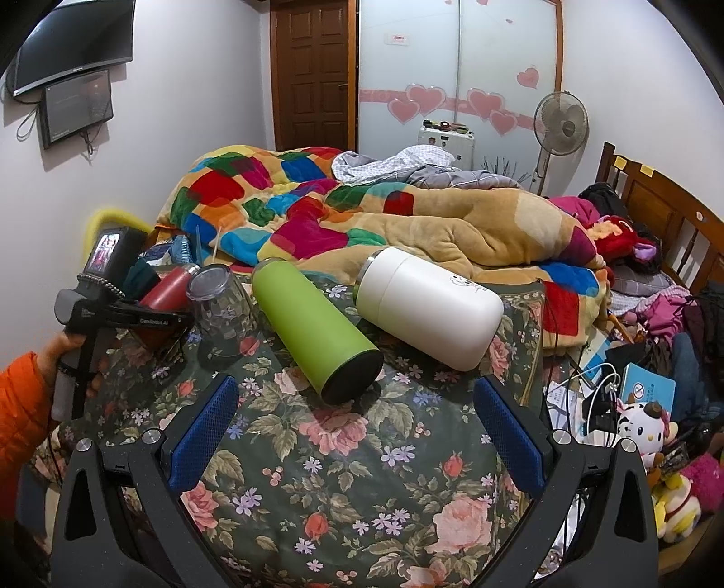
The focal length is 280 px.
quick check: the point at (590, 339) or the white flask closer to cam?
the white flask

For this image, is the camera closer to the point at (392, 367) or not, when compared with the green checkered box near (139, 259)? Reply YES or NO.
no green checkered box in view

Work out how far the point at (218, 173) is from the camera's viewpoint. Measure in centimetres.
73.0 centimeters

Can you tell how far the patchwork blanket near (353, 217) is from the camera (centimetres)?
68.6 centimeters

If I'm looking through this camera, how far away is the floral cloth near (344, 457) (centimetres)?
21.1 centimeters

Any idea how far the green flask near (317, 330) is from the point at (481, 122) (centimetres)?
209.4 centimeters

